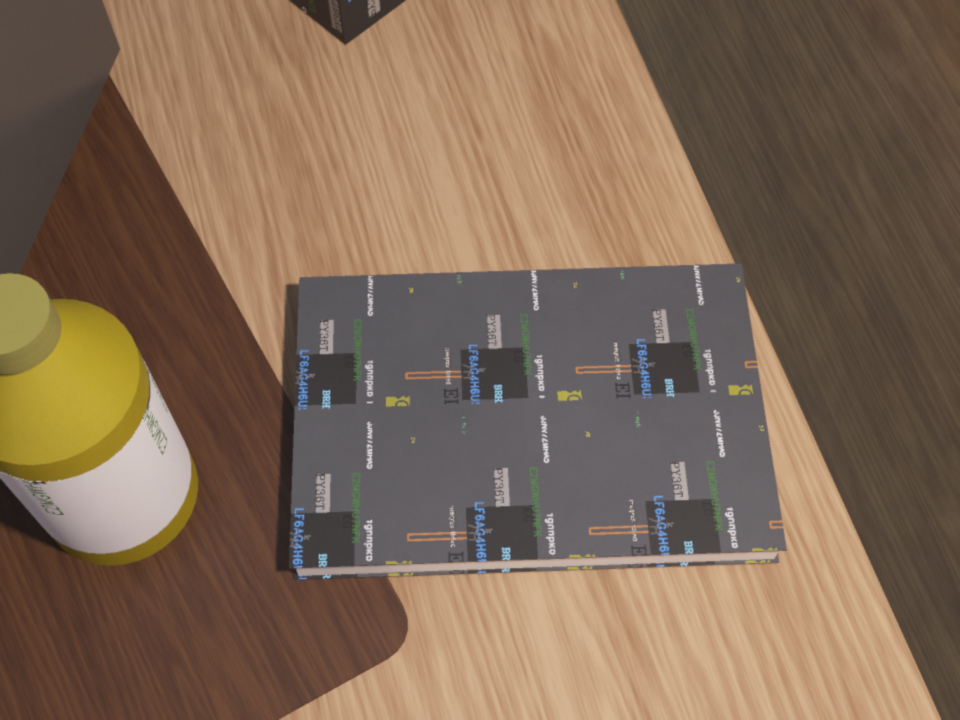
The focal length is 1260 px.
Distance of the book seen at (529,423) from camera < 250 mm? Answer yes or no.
No
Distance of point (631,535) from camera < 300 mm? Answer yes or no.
No
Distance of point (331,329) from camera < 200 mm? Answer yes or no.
No
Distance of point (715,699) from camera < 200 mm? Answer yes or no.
No
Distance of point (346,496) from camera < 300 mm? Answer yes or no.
No
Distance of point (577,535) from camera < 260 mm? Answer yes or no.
No
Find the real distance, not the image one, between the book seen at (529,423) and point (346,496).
82 mm
